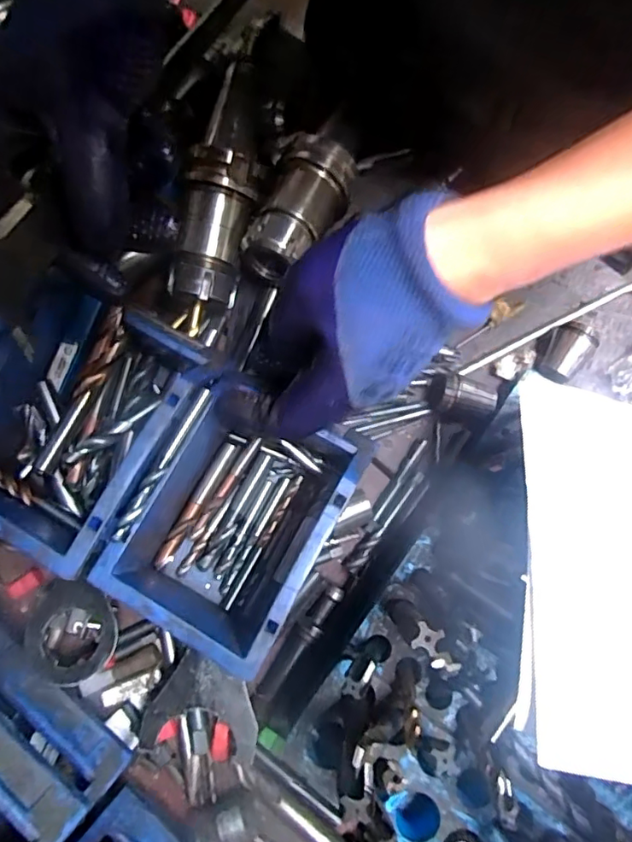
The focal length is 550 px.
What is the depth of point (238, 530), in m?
0.30
